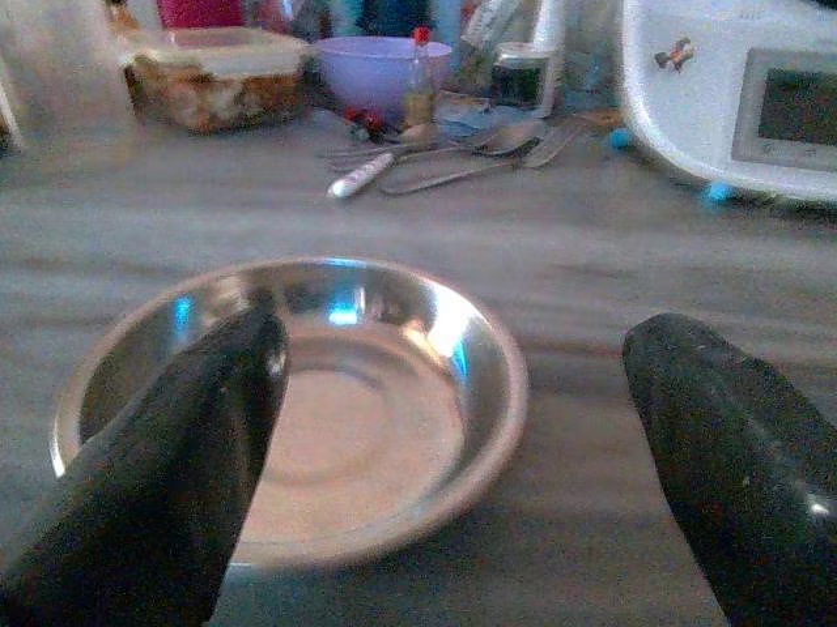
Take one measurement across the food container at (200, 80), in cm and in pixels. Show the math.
Real span: about 13.0 cm
Opposite edges: (139, 83), (300, 77)
Apparent span = sqrt((300 - 139)^2 + (83 - 77)^2) = 161 px
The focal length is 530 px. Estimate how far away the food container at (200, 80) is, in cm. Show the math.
Distance = focal length * real span / apparent span = 530 * 13.0 / 161 = 42.8 cm
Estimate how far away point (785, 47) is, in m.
0.367
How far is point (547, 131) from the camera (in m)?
0.493
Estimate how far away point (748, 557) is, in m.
0.065
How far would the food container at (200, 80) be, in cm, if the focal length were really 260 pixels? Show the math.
Distance = focal length * real span / apparent span = 260 * 13.0 / 161 = 21.0 cm
